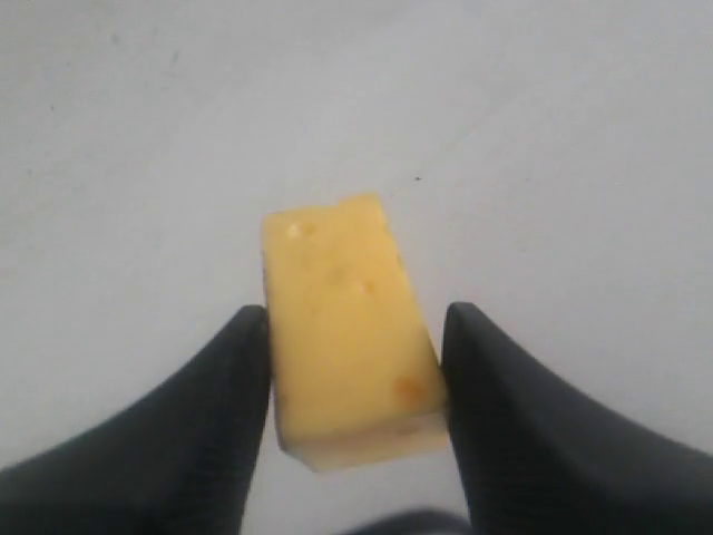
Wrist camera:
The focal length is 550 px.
<question>What's the camera's distance to point x=616, y=47? Round it.</question>
<answer>23cm</answer>
<question>From this vantage point, how far off is point x=37, y=351? Round it.</question>
<answer>23cm</answer>
<question>Tell me how far it is between point x=556, y=368 and point x=42, y=88. Round it.</question>
<answer>25cm</answer>
<question>Estimate the distance between the camera and point x=494, y=398. Round it.</question>
<answer>9cm</answer>
<question>Quick check: how far is point x=583, y=76 from point x=616, y=47? Round it.</question>
<answer>2cm</answer>
<question>Tell me whether point x=556, y=368 is closer to the camera than point x=42, y=88. Return a boolean.</question>
<answer>true</answer>
